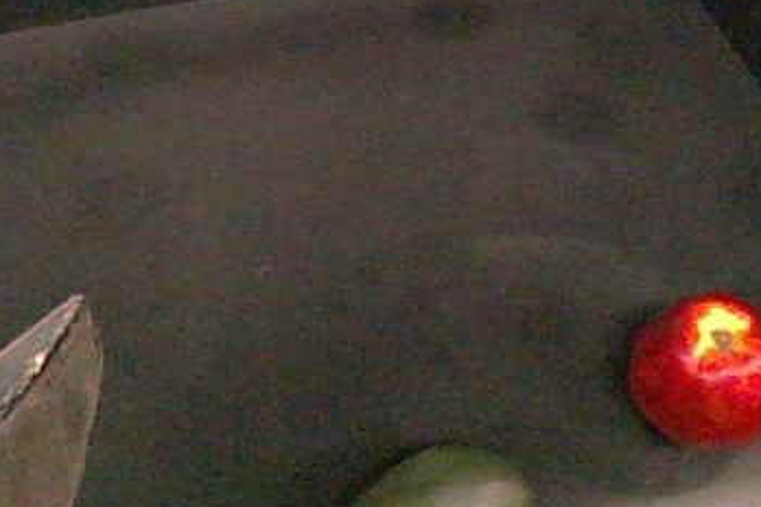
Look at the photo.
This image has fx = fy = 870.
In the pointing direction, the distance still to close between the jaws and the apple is twenty-four centimetres.
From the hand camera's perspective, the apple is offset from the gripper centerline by twenty-six centimetres down.
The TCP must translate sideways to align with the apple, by sixteen centimetres right.
